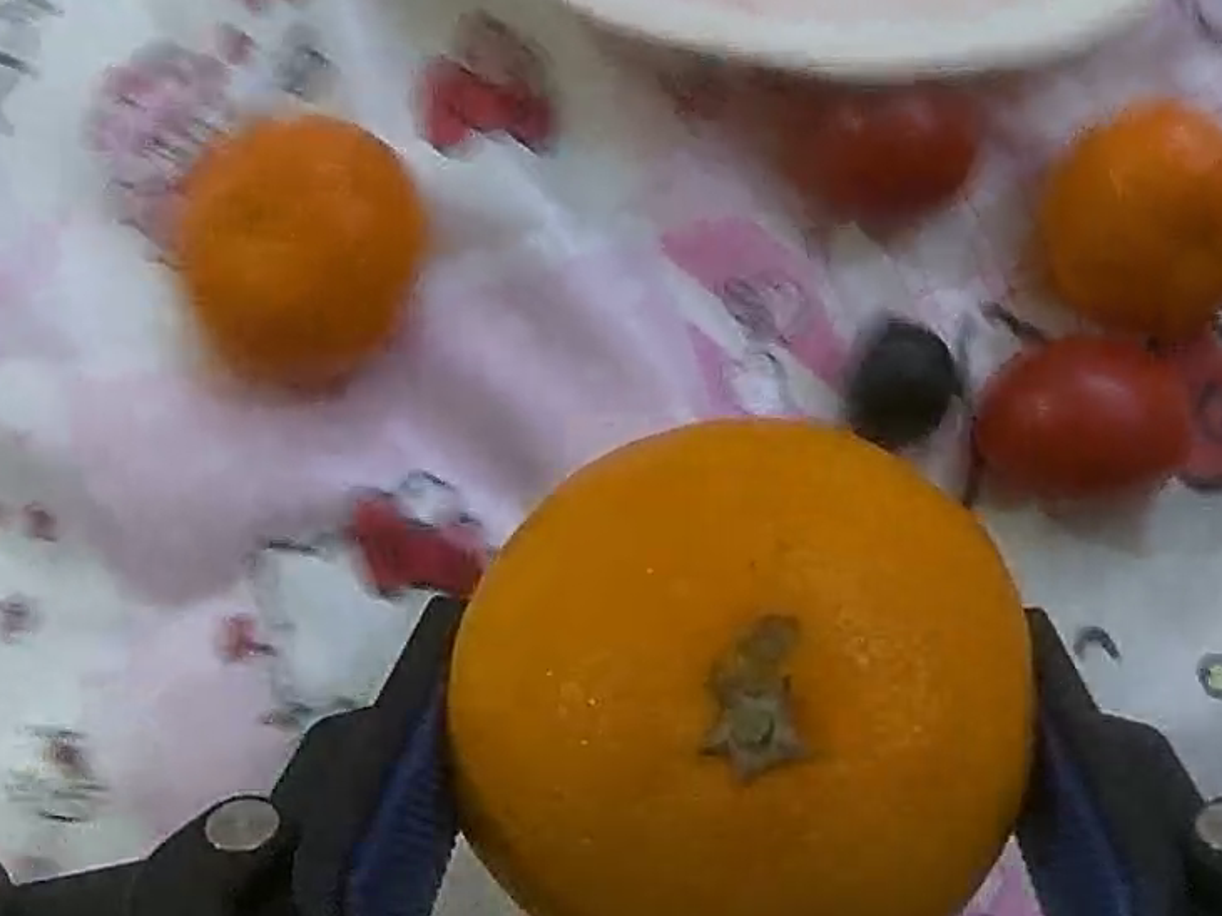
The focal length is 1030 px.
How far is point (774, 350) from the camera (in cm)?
18.7
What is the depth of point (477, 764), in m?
0.088
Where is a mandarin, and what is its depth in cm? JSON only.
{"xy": [741, 676], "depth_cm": 8.2}
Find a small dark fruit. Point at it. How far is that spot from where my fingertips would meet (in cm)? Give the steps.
Where the fingertips would meet: at (731, 633), depth: about 13.1 cm
Small dark fruit: at (908, 381), depth: about 17.5 cm
Forward = object depth - fingertip depth = 17.5 - 13.1 = 4.4 cm
Right of the fingertips: about 3.0 cm
Down from the fingertips: about -3.2 cm
Distance = sqrt(forward^2 + right^2 + down^2) = sqrt(4.4^2 + 3.0^2 + (-3.2)^2) = 6.2 cm
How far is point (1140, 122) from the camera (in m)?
0.172
